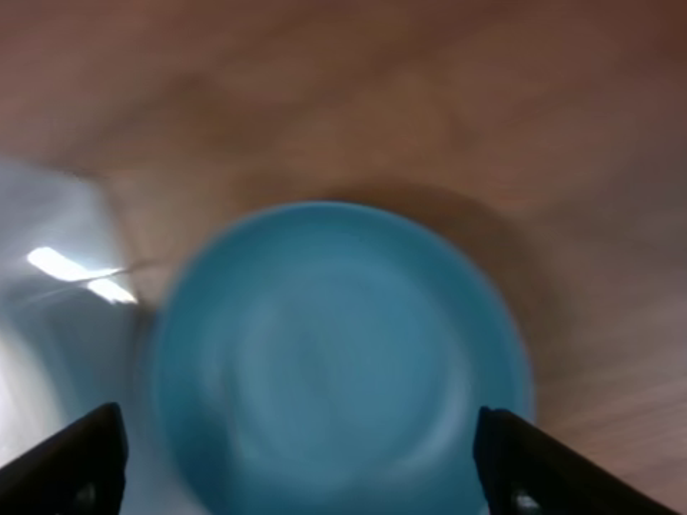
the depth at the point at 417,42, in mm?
Approximately 260 millimeters

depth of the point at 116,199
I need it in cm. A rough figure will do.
Approximately 29 centimeters

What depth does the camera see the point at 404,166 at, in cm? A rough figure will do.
Approximately 27 centimeters

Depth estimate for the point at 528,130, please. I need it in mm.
Approximately 257 millimeters

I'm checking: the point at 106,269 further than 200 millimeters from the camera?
Yep

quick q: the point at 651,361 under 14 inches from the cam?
Yep

